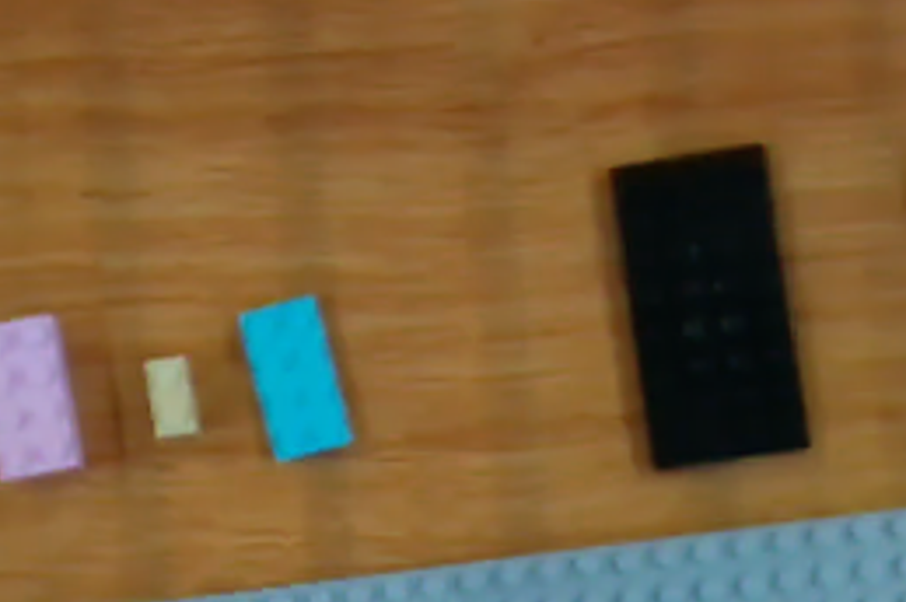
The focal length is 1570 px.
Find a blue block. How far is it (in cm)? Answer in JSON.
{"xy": [285, 337], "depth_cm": 31.2}
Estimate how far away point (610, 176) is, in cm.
31.4
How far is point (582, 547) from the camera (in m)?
0.31
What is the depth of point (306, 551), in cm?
31.4
